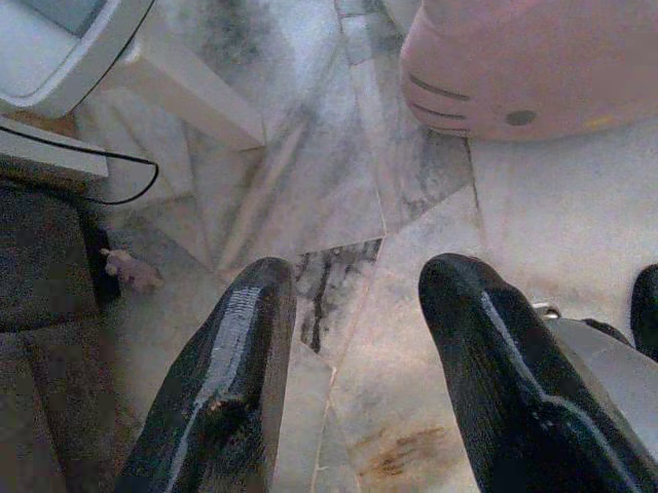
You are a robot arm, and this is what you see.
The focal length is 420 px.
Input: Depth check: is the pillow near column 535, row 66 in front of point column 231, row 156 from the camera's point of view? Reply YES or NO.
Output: YES
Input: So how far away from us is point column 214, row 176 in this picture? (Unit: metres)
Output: It's 0.708 metres away.
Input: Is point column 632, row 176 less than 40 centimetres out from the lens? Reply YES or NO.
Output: NO
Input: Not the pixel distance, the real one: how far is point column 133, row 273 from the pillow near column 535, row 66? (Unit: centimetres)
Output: Straight line: 66.5 centimetres.
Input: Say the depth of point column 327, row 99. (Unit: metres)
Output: It's about 0.673 metres away.
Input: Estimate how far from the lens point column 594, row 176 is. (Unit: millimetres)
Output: It's 600 millimetres away.
